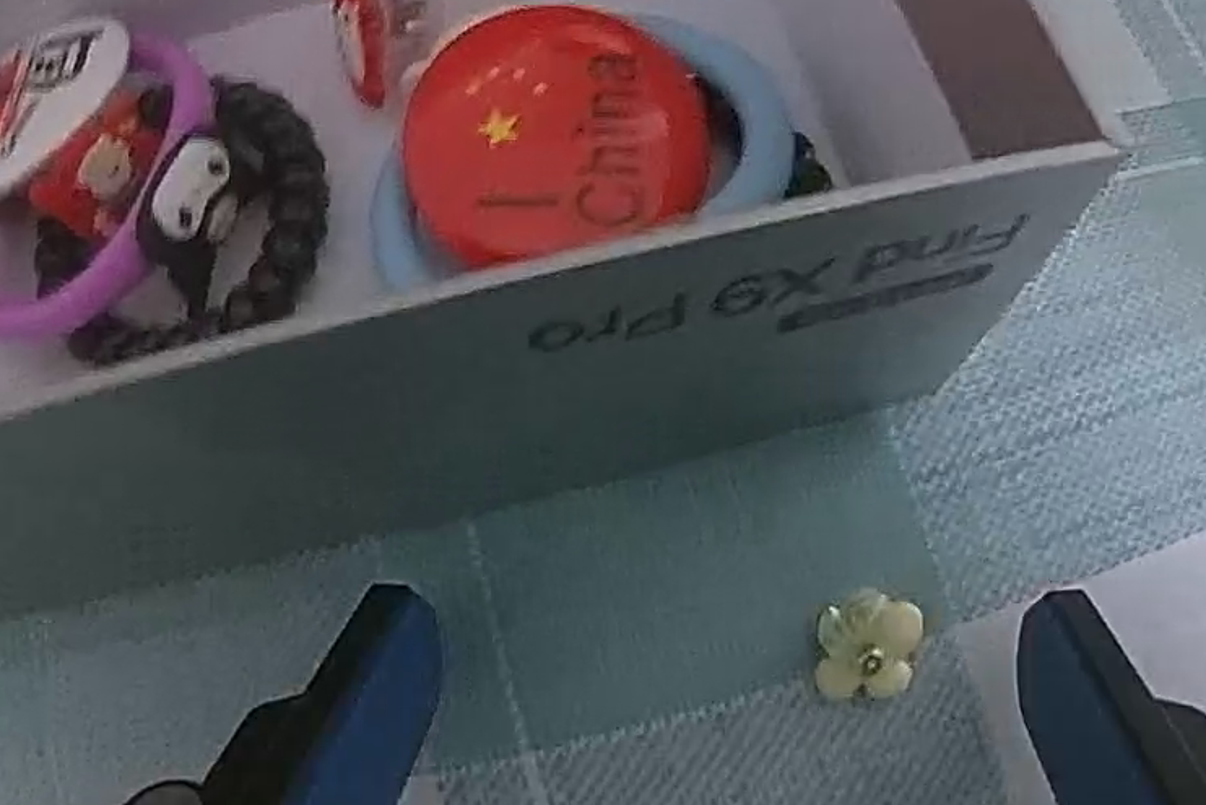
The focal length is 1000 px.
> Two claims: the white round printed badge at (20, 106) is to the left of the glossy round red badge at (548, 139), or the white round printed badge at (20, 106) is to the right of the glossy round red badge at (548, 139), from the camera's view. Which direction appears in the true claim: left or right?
left
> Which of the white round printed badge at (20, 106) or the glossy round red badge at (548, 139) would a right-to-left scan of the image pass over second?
the white round printed badge
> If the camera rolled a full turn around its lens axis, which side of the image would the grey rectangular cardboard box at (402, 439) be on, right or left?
left
